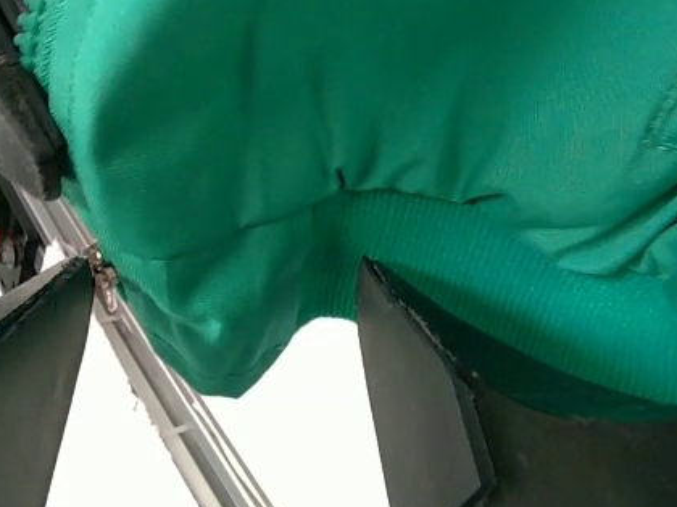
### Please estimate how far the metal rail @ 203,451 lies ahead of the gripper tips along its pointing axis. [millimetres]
22 mm

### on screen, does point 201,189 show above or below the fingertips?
above

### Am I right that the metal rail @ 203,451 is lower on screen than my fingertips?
yes

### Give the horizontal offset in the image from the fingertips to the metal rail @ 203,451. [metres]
0.017 m left

